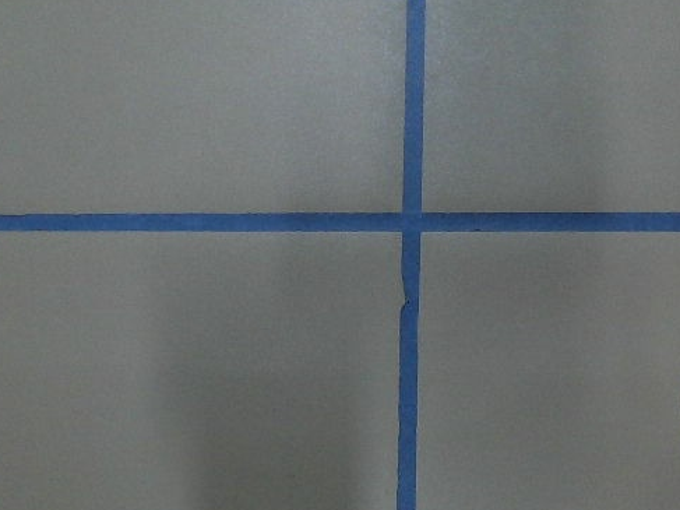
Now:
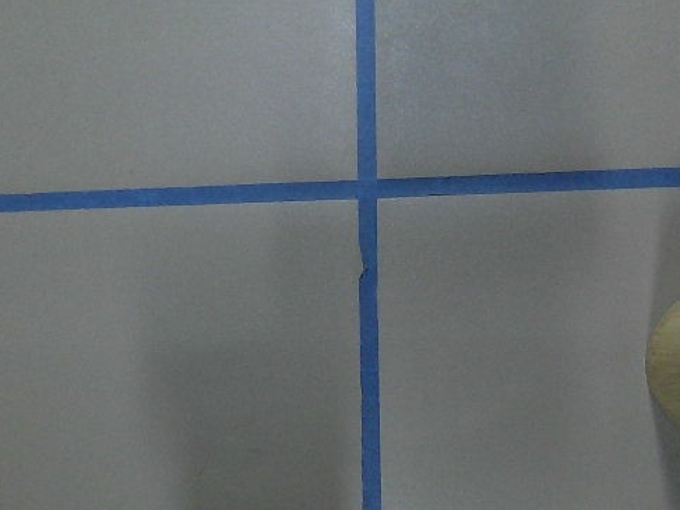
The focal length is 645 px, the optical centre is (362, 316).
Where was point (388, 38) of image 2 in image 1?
[437, 74]
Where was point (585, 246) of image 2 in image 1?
[627, 287]
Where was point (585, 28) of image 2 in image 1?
[634, 71]
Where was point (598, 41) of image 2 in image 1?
[646, 84]
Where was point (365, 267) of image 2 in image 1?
[406, 299]
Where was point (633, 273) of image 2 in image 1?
[673, 315]
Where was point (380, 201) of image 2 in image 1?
[424, 235]
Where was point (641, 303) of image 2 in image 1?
out of view
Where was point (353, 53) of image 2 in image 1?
[402, 88]
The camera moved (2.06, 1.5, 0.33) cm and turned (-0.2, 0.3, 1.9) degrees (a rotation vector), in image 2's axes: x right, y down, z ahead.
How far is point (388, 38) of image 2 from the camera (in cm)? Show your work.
Match in image 1: (437, 74)
Lens distortion: small
With the camera's turn undone = (437, 74) rotated by (0.2, -0.3, -1.9) degrees = (426, 69)
Parallax in x = 426 − 388 = 38 px
Pixels from centre = 426 − 362 = 64 px
Depth = (focal length × move right − pixels from centre × move ahead) ÷ parallax = (645 × 2.06 − 64 × 0.33) ÷ 38 = (1328.7 − 21.12) ÷ 38 = 1307.58 ÷ 38 = 34.4 cm
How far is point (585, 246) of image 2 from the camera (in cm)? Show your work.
Match in image 1: (627, 287)
Lens distortion: small
With the camera's turn undone = (627, 287) rotated by (0.2, -0.3, -1.9) degrees = (622, 276)
Parallax in x = 622 − 585 = 37 px
Pixels from centre = 622 − 362 = 260 px
Depth = (focal length × move right − pixels from centre × move ahead) ÷ parallax = (645 × 2.06 − 260 × 0.33) ÷ 37 = (1328.7 − 85.8) ÷ 37 = 1242.9 ÷ 37 = 33.6 cm
